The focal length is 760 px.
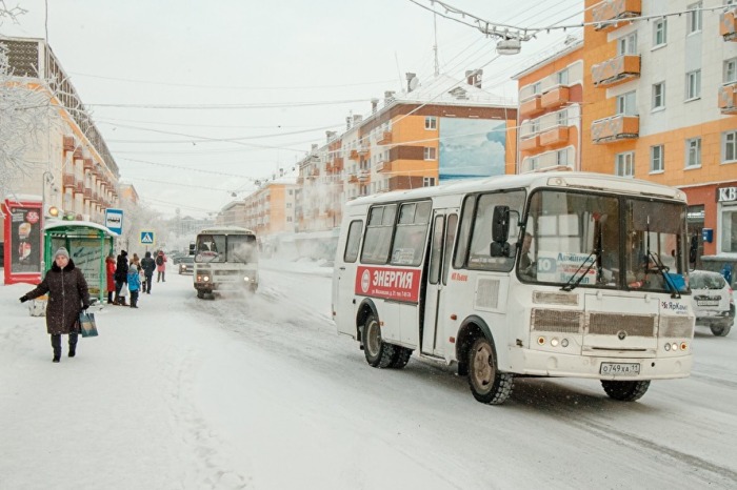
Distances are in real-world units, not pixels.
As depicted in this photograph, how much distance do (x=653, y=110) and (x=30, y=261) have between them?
92.8 feet

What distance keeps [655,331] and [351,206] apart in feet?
22.3

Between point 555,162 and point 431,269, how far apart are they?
3870 centimetres

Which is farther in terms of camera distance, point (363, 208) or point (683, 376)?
point (363, 208)

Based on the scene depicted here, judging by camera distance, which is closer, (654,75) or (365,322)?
(365,322)

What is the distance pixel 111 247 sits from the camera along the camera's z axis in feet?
80.1

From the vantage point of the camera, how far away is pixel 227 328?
1828 centimetres

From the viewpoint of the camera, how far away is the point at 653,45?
36375 millimetres

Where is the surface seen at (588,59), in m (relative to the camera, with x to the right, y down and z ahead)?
(12.35, -10.45, 42.88)

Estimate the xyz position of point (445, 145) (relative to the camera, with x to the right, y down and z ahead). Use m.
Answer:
(7.16, -9.20, 70.50)

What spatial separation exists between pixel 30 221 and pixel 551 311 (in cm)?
1877

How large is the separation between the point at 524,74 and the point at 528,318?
46.5m

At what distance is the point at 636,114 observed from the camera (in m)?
37.9

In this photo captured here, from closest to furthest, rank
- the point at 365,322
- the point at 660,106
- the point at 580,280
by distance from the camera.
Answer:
the point at 580,280 < the point at 365,322 < the point at 660,106

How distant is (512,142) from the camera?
71062 millimetres

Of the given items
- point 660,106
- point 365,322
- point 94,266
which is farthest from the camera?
point 660,106

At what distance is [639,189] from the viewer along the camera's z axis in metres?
8.95

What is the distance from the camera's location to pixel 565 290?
27.4 ft

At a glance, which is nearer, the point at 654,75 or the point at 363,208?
the point at 363,208

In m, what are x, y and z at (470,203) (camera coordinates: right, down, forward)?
(1.33, -0.55, 10.01)

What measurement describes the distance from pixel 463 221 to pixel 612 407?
2964 mm

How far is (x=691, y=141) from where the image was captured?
112 feet

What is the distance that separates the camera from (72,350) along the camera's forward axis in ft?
39.3
